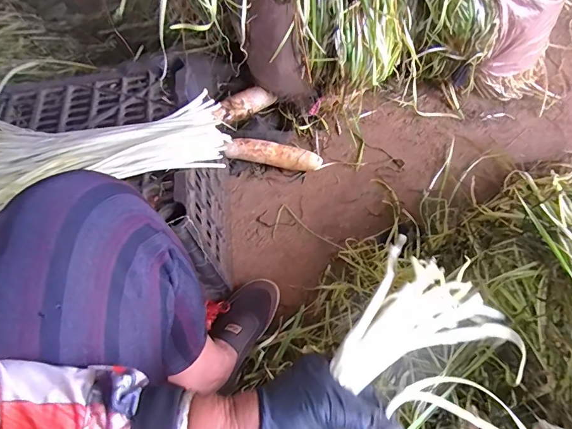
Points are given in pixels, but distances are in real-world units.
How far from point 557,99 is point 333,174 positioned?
2.206 ft

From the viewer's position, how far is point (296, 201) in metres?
0.868

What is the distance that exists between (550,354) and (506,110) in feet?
2.447

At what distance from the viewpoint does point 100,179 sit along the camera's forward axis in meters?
0.348

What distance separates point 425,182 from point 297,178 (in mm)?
301

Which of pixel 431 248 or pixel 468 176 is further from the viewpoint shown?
pixel 468 176

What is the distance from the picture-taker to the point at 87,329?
1.069 ft

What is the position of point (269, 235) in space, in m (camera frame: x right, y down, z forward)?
(-0.034, 0.046, 0.829)

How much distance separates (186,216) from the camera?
1.645 feet

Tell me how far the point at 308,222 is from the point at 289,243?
0.066m

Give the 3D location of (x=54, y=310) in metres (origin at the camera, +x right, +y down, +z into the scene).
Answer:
(-0.178, 0.074, 0.315)

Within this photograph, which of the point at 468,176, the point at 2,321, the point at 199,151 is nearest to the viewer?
the point at 2,321

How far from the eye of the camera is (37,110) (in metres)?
0.667

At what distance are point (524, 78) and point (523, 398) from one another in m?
0.875

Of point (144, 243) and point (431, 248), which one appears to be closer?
point (144, 243)

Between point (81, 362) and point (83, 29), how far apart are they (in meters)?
1.180

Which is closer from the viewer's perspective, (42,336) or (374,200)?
(42,336)

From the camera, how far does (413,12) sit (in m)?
0.782

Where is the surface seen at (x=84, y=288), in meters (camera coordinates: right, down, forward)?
(-0.160, 0.059, 0.323)

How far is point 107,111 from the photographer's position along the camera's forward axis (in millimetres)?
643

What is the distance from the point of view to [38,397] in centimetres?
27.8

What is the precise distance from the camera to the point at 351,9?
27.67 inches

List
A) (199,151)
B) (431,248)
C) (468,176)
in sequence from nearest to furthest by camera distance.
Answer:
(199,151) → (431,248) → (468,176)
